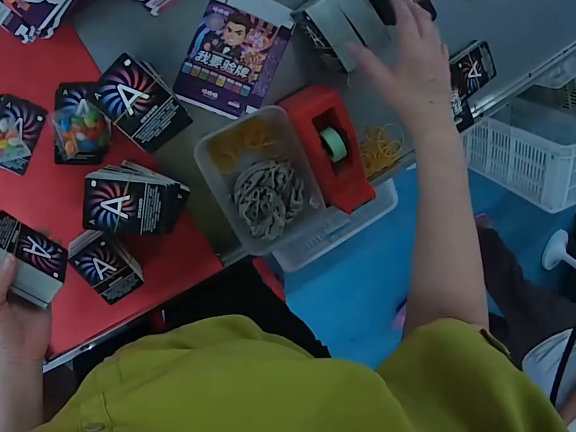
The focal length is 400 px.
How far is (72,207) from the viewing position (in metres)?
0.414

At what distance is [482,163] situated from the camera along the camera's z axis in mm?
1137

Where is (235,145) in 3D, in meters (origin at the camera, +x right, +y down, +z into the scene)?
(-0.060, -0.083, 0.459)

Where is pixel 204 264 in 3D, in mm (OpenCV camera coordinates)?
(-108, 63, 501)

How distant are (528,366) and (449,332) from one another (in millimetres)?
1016

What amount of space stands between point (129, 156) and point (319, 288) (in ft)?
3.202

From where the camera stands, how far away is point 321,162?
436 millimetres

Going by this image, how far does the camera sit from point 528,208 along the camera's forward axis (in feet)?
5.550

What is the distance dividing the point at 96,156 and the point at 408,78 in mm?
344

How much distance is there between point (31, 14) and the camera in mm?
269

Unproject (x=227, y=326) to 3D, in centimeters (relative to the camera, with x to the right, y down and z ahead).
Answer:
(-6.6, 12.3, 42.7)

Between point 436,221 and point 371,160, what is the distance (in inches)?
7.62

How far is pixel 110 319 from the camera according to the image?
48.8 centimetres

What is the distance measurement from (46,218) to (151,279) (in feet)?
0.514

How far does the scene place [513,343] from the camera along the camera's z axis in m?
1.117

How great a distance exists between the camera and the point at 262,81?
0.441 meters

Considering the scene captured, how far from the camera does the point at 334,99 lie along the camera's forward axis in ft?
1.368

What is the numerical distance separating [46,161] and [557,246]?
2.386 metres
